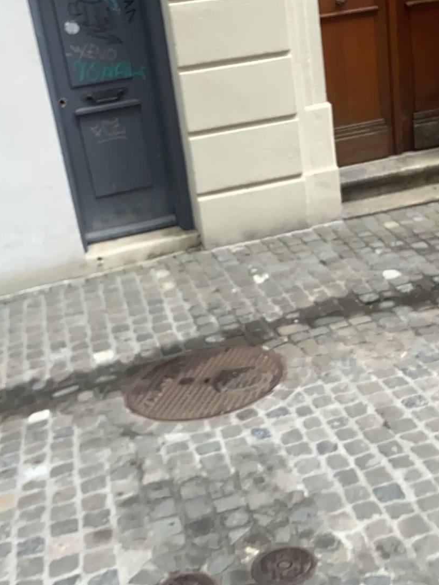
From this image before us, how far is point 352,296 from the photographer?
4.33 metres

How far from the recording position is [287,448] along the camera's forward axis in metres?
3.10

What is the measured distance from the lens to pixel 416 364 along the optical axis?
3546mm

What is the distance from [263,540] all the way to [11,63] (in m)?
3.12

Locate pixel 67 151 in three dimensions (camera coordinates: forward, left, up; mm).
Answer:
(4986, 871, 809)

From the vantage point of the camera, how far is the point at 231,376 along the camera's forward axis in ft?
12.4

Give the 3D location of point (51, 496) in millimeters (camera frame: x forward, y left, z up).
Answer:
(3081, 584, -712)

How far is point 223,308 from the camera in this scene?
14.7ft

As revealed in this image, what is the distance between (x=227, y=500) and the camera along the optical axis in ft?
9.36

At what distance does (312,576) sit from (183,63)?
3252 millimetres

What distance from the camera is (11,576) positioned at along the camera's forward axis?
268cm

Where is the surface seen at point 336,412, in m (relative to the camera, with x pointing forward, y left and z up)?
(3.30, -0.45, -0.46)

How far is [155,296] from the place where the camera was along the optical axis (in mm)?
4746

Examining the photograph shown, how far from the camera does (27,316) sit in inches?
187
